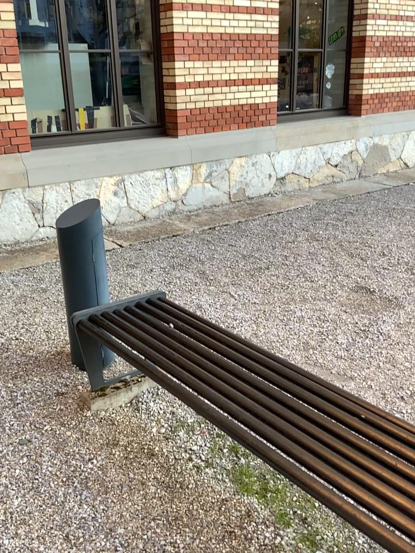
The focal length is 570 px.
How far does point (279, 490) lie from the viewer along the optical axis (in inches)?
92.0

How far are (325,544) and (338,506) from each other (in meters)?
0.57

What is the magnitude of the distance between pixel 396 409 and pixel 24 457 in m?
1.80

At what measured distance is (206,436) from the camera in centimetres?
272

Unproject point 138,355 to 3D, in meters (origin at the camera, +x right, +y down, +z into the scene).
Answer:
(-0.30, 0.34, 2.47)

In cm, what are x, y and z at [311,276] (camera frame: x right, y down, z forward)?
(86, 0, 472)

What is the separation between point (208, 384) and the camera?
221cm

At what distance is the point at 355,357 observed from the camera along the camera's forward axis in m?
3.44

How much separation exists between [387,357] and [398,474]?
1.79 m

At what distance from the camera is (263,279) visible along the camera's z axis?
15.4 ft

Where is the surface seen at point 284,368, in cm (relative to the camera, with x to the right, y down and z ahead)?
(31, 37, 232)

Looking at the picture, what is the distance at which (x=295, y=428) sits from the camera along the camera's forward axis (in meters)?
1.94

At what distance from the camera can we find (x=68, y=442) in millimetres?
2669

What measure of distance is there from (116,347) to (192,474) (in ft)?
2.09

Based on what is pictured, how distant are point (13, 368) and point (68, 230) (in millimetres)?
893

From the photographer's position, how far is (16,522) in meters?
2.19

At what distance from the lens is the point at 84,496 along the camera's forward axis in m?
2.33
